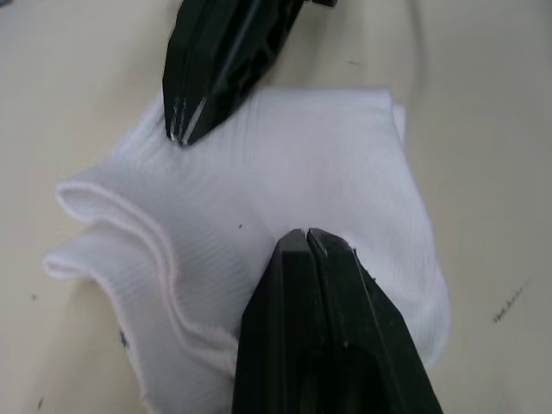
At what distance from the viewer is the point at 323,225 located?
100mm

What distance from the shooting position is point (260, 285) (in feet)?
0.224

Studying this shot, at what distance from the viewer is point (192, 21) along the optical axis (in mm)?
98

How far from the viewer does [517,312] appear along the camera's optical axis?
0.099 meters

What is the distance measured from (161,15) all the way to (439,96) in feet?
0.430

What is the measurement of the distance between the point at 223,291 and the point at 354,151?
0.063 m

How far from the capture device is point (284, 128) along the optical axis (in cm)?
11.7

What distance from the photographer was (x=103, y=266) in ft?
0.278

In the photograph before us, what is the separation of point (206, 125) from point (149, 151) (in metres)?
0.019

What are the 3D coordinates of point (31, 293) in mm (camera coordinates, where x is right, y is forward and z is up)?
(-69, 97, -25)

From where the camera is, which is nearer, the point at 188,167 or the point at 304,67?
the point at 188,167

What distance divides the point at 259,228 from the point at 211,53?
5.0cm

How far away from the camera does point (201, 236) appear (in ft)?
0.291

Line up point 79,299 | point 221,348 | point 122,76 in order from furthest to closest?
point 122,76
point 79,299
point 221,348

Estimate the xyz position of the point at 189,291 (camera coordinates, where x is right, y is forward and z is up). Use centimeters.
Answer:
(-1.9, 7.7, -1.9)

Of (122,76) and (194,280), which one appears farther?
(122,76)

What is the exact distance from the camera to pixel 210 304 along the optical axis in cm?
7.6

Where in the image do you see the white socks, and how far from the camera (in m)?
(285, 198), 0.105 m
